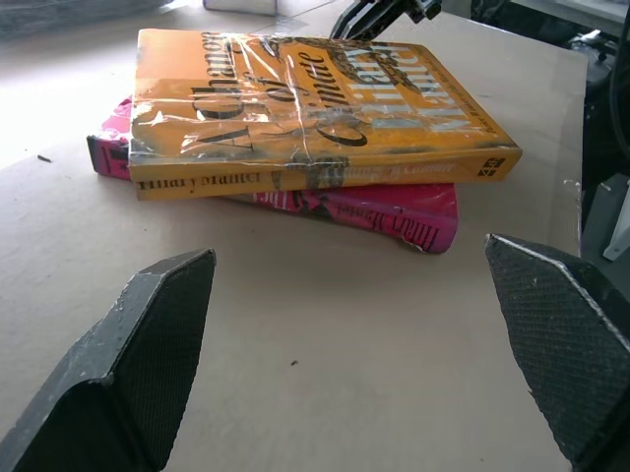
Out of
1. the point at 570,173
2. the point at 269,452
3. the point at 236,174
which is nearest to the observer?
the point at 269,452

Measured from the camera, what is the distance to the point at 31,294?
0.511ft

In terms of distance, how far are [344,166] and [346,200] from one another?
0.85 inches

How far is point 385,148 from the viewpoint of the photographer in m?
0.207

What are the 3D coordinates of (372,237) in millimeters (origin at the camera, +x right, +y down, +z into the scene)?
(31, 0, 207)

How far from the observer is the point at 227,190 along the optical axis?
189mm

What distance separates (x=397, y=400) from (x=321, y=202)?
10.7 cm

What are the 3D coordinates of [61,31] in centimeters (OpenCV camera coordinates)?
(-23.2, -18.9, 35.0)

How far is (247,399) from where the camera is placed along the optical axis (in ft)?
0.460

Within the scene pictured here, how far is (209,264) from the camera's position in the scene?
96mm

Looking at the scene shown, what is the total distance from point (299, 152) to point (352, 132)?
0.127 ft

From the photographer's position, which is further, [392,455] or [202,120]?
[202,120]

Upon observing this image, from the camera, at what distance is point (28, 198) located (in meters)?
0.196

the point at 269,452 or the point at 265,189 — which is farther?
the point at 265,189

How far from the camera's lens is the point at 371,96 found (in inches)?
9.92

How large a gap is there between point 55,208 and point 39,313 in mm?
64

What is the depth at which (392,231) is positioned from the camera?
0.216m

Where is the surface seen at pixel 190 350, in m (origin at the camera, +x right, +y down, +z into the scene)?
(-0.027, 0.024, 0.084)

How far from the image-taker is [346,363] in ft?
0.514

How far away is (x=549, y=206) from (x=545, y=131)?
0.422ft

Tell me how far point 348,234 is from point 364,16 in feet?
0.821

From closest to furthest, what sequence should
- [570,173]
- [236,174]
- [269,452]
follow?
[269,452] < [236,174] < [570,173]

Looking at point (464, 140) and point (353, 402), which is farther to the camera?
point (464, 140)
